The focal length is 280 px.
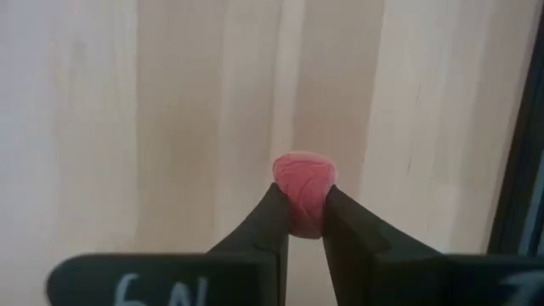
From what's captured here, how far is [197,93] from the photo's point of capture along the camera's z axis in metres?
0.173

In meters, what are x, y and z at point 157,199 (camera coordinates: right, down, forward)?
(-0.074, 0.031, 0.180)

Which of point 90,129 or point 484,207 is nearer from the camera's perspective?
point 90,129

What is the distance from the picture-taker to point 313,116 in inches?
7.20

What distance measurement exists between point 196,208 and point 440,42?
196 mm

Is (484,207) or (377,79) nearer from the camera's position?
(377,79)

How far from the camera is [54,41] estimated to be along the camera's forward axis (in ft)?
0.529

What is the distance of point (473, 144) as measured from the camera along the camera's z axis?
19.6 cm

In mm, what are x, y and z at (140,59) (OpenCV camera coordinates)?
(-80, -56, 168)

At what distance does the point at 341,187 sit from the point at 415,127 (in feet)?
0.218

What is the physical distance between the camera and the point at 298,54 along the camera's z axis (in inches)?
6.95

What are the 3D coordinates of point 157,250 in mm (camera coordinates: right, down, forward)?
(-76, 66, 184)

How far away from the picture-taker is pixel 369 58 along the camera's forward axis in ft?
0.593

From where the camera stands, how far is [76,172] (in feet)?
0.565

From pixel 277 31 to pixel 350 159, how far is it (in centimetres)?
9.6

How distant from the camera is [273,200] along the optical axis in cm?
8.4

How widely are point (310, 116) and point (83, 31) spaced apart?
147 millimetres

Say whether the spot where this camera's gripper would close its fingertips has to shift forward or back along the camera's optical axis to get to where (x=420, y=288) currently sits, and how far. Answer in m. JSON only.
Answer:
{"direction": "back", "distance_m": 0.068}

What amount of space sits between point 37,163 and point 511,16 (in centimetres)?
32.2

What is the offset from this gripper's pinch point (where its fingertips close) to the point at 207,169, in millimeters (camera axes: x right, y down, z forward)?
(-52, -7, 71)

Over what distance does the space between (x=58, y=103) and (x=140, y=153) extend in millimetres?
56

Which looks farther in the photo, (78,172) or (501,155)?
(501,155)

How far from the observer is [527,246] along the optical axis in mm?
194

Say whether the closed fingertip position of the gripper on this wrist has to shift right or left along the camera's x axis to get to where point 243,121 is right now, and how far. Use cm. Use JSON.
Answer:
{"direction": "left", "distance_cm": 2.8}

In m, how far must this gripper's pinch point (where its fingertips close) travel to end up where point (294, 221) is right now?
0.012
